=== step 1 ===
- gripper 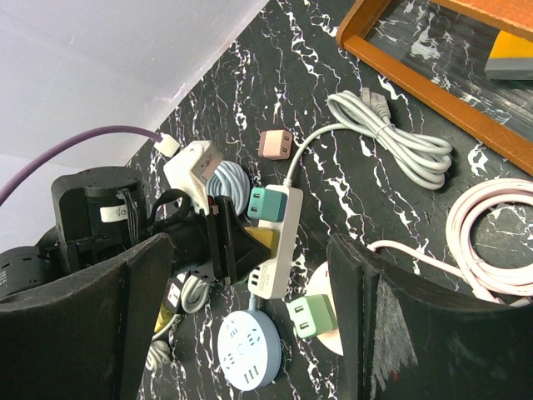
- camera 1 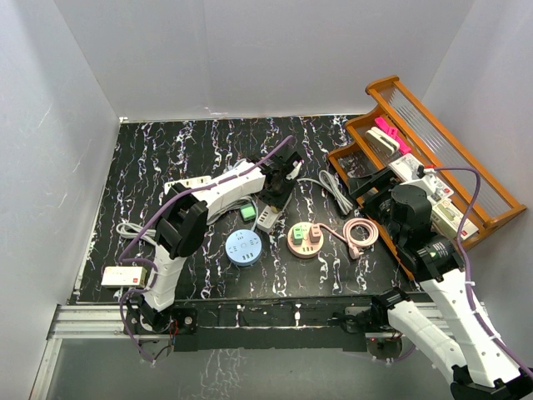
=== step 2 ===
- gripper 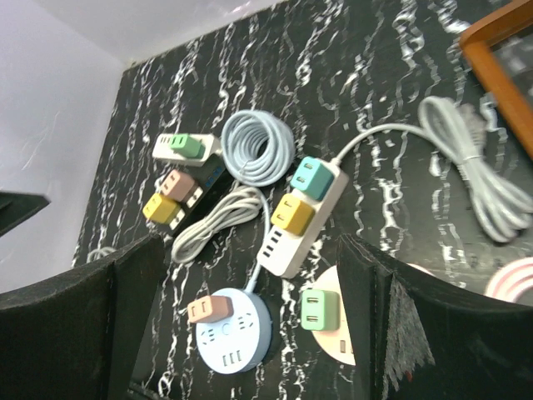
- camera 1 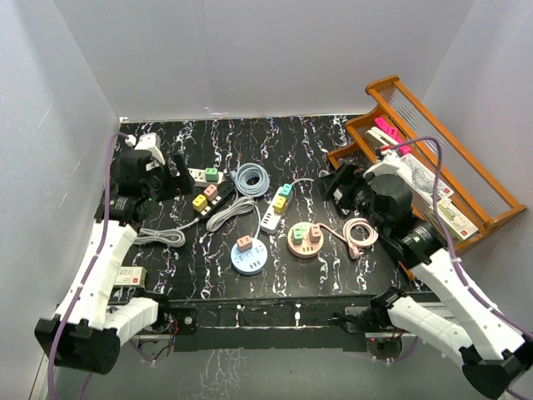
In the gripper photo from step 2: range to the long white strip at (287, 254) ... 415 mm
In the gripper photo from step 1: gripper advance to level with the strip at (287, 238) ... 170 mm
